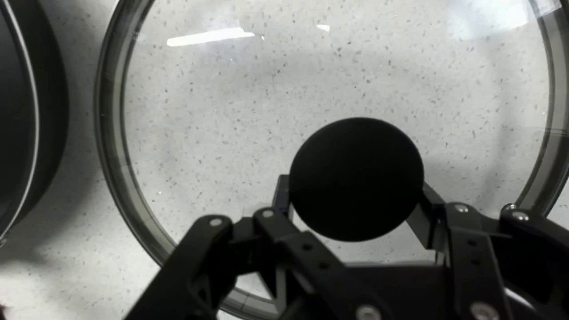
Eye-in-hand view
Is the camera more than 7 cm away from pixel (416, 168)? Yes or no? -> Yes.
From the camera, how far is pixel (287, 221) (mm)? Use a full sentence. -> Looking through the camera, pixel (287, 221) is about 117 mm away.
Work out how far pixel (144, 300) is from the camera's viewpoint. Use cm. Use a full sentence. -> Pixel (144, 300) lies at roughly 8.1 cm from the camera.
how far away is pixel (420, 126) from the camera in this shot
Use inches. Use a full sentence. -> The camera is separated from pixel (420, 126) by 9.8 in.
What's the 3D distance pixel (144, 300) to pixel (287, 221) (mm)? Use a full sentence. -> The estimated distance from pixel (287, 221) to pixel (144, 300) is 52 mm.
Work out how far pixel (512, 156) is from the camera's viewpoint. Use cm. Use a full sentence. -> Pixel (512, 156) sits 25.7 cm from the camera.
